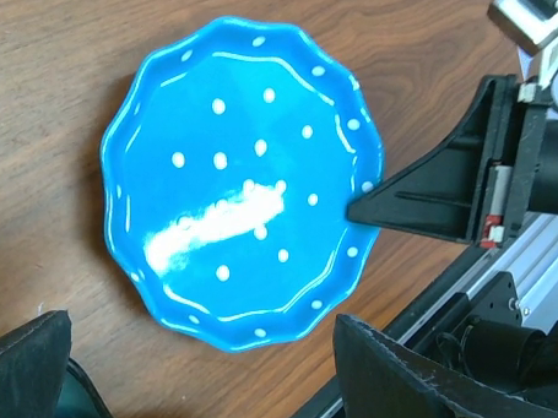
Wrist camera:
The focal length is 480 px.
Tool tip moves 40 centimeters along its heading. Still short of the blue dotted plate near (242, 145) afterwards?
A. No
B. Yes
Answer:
A
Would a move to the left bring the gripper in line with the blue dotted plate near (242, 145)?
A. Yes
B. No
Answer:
B
